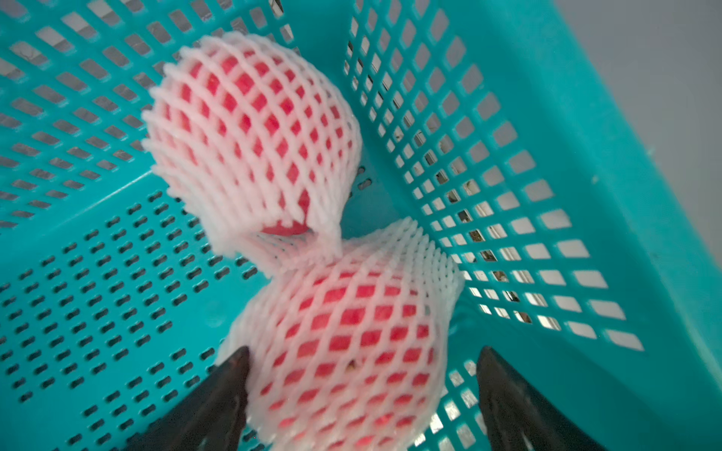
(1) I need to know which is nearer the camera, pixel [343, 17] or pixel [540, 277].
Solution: Pixel [540, 277].
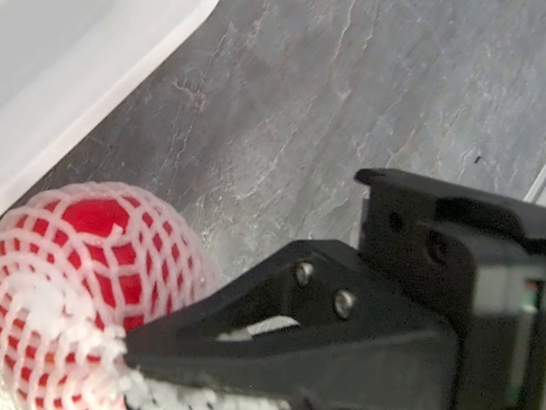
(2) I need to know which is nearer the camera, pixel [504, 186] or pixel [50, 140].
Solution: Pixel [50, 140].
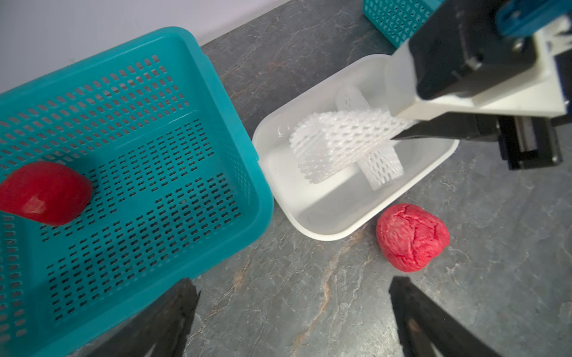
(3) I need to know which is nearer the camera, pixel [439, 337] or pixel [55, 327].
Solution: Pixel [439, 337].
